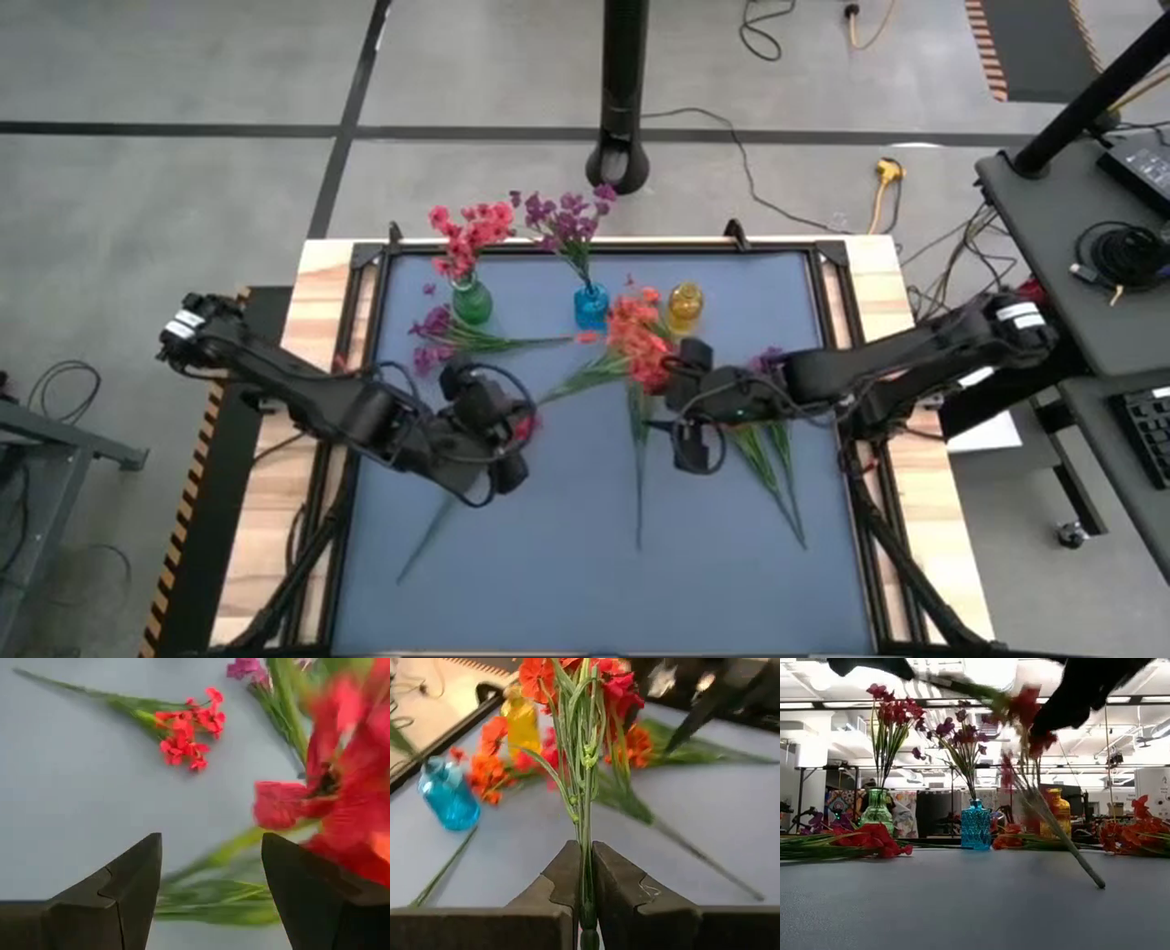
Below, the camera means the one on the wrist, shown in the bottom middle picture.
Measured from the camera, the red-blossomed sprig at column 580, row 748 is 12.0 centimetres away.
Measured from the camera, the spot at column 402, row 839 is 37.1 centimetres away.
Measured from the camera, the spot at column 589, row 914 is 9.0 centimetres away.
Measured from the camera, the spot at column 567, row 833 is 38.8 centimetres away.
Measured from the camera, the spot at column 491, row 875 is 34.3 centimetres away.
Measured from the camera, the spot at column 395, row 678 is 243.8 centimetres away.
